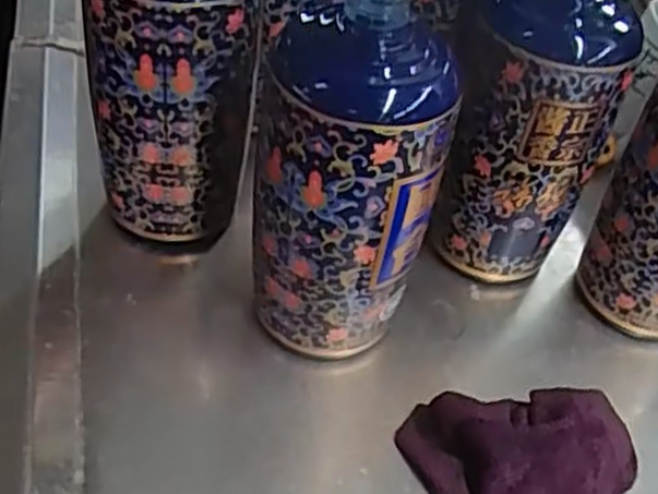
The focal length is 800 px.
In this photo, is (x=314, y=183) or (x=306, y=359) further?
(x=306, y=359)

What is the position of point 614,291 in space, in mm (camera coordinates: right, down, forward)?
(159, 25, 441)

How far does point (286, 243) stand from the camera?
0.362 meters

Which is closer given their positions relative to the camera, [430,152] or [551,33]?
[430,152]

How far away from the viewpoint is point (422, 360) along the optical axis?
0.425m

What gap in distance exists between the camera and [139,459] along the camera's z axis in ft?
1.190

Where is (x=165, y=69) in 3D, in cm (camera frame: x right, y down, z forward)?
(-7.4, -8.0, 36.8)

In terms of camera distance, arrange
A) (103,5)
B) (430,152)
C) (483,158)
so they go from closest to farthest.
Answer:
1. (430,152)
2. (103,5)
3. (483,158)

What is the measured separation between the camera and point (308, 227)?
348 mm

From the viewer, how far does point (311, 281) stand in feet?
1.212

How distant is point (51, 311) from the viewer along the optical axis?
0.416m

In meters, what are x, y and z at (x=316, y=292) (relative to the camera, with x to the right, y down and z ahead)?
(-0.005, 0.021, 0.372)

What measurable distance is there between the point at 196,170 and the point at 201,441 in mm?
136

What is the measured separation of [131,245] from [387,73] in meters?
0.205

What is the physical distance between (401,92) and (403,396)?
163mm

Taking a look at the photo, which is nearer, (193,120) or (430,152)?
(430,152)

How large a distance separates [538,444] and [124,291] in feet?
0.744

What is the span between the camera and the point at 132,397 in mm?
386

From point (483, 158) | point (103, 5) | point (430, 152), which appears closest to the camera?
point (430, 152)

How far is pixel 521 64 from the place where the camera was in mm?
370

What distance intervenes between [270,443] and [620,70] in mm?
239

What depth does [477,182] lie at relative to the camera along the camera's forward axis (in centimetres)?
42.0

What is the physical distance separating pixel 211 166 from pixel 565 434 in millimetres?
217
